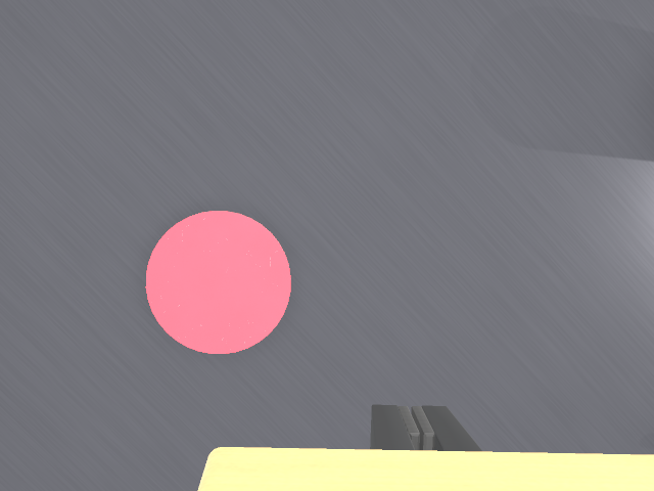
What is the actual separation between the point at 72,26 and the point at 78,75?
0.03m

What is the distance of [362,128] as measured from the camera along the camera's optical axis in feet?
1.49

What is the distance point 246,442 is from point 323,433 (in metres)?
0.05

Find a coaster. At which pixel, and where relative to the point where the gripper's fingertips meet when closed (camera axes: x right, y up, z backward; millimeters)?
[218, 282], offset (-87, 18, -298)

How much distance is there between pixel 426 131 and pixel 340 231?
85 mm

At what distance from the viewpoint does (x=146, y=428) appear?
18.28 inches

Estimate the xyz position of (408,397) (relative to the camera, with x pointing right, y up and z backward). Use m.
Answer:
(0.054, -0.101, -0.475)

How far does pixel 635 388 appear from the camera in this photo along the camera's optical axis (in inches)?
19.10

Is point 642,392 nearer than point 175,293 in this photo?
No

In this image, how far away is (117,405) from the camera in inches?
18.17

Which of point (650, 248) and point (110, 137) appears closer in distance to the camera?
point (110, 137)

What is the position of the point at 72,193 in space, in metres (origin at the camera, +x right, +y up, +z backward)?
(-0.161, 0.033, -0.447)

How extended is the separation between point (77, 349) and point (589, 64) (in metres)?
0.38

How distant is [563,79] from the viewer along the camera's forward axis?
46.2cm

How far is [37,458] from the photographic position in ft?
1.51

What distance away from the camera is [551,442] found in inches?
19.09

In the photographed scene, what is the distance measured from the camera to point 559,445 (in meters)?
0.48
